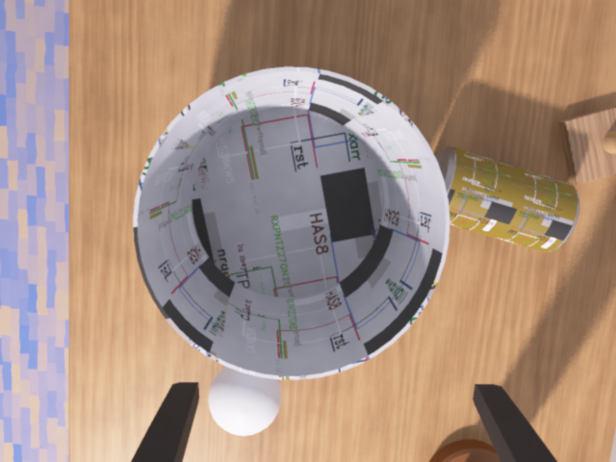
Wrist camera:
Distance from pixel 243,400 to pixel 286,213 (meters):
0.171m
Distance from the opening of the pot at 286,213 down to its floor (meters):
0.149m
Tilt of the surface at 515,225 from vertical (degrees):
59 deg
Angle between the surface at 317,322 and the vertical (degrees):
5 deg
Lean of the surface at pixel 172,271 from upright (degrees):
5 deg
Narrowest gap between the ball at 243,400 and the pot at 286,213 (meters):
0.050m
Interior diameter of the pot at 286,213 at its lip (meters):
0.203m
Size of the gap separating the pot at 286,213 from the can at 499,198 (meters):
0.025m
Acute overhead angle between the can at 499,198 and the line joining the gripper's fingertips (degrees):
16 deg
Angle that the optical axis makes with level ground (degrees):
80 deg
